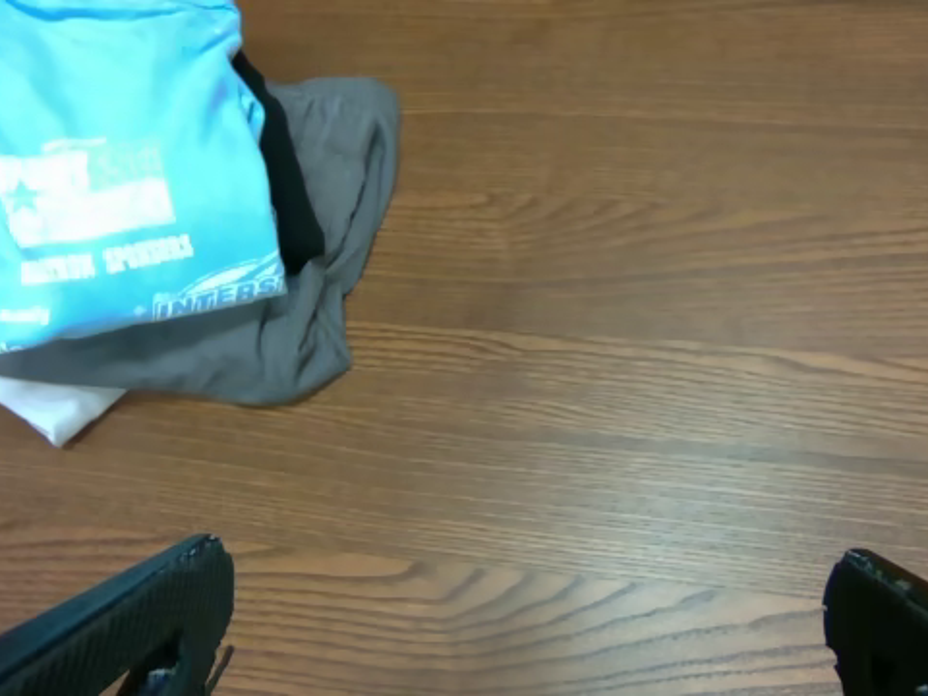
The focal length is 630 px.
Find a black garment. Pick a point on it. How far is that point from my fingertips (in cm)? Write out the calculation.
Where the fingertips would meet: at (527, 572), depth ≈ 9.5 cm
Black garment: at (302, 240), depth ≈ 41.4 cm
Forward = object depth - fingertip depth = 41.4 - 9.5 = 31.9 cm
Right of the fingertips ≈ -15.2 cm
Down from the fingertips ≈ -10.6 cm
Straight-line distance = sqrt(forward^2 + right^2 + down^2) = sqrt(31.9^2 + (-15.2)^2 + (-10.6)^2) = 36.9 cm
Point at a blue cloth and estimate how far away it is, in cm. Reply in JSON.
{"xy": [99, 116], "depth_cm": 35.1}
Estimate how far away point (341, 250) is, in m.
0.456
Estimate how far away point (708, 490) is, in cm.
40.2
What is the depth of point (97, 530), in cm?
40.2
